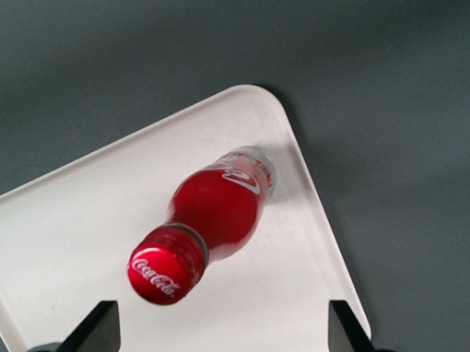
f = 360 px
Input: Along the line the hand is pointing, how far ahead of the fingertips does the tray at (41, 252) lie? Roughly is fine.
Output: 8 inches ahead.
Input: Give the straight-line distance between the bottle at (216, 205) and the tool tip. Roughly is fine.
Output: Around 2 inches, I'd say.
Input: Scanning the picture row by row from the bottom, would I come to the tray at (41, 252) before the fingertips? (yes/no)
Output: No.
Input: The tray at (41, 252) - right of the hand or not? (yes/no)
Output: No.
